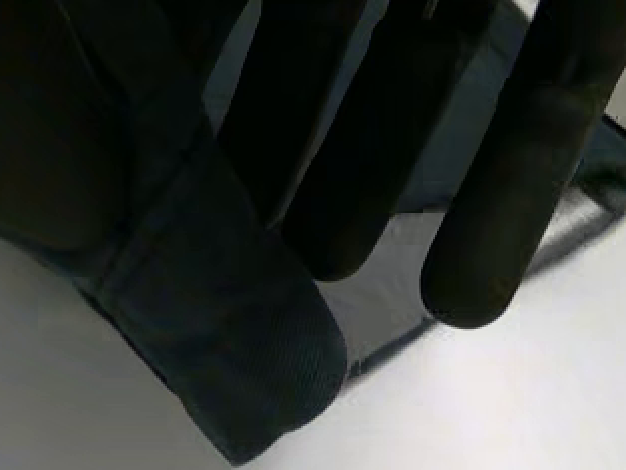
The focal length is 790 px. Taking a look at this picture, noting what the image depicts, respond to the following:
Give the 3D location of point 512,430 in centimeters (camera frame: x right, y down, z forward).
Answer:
(7.4, 7.4, 30.1)

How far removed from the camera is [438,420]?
0.270m

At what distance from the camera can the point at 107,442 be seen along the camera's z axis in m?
0.174

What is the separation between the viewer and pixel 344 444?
9.09 inches

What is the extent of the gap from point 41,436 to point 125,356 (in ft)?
0.110

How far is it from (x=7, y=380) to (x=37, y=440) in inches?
0.58

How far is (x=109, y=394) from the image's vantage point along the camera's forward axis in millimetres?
181

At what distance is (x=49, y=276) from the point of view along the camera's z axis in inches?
7.33

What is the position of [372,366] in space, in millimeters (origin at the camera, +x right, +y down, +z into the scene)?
(19, 43, 259)

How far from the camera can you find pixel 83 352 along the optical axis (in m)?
0.182

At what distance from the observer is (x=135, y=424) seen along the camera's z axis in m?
0.182

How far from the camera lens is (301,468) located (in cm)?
21.4

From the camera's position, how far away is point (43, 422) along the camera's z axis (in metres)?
0.165

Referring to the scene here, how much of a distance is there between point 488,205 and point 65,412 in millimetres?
101

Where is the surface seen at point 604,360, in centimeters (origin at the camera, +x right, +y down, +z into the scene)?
(14.0, 6.1, 39.5)
